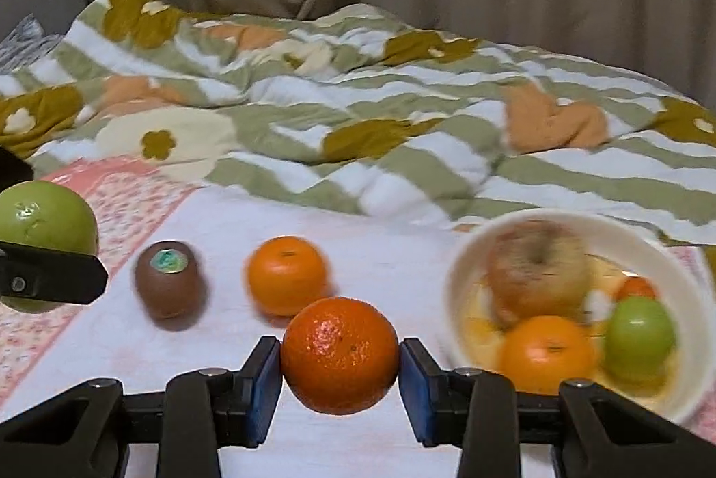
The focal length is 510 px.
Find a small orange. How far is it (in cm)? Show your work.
Pixel: (338, 352)
Edge pixels: (281, 356), (398, 356)
Size in the image = 398 − 281 = 117 px
Physical size ≈ 3.1 cm
Depth = focal length × physical size ÷ size in the image = 510 × 3.1 ÷ 117 = 13.5 cm
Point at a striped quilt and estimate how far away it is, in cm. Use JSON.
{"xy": [361, 111], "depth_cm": 97.5}
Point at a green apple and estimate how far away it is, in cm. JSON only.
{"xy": [31, 213], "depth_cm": 16.6}
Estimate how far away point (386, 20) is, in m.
1.293
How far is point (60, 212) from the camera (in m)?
0.172
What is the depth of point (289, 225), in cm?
43.5
